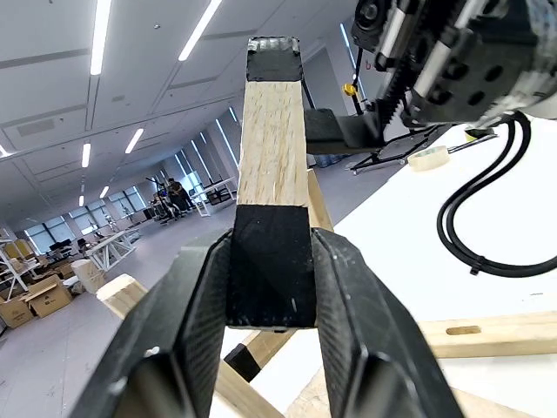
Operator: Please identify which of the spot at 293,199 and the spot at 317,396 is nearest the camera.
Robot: The spot at 293,199.
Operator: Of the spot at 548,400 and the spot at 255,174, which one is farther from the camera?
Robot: The spot at 548,400.
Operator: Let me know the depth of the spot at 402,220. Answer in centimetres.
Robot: About 60.7 cm.
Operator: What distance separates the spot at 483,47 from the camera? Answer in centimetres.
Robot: About 11.0 cm.
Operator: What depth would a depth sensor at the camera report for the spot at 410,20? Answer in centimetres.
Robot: About 12.7 cm.
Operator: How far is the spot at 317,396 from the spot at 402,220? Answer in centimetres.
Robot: About 45.8 cm.
